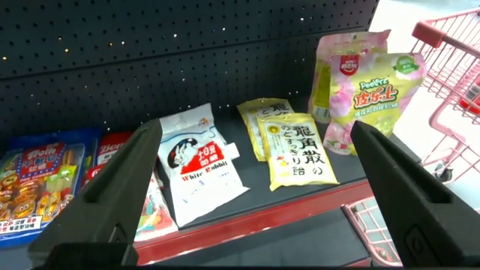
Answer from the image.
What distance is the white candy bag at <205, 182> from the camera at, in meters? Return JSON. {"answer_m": 0.45}
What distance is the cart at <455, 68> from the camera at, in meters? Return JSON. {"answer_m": 0.44}
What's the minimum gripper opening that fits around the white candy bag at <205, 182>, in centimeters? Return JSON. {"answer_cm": 12}
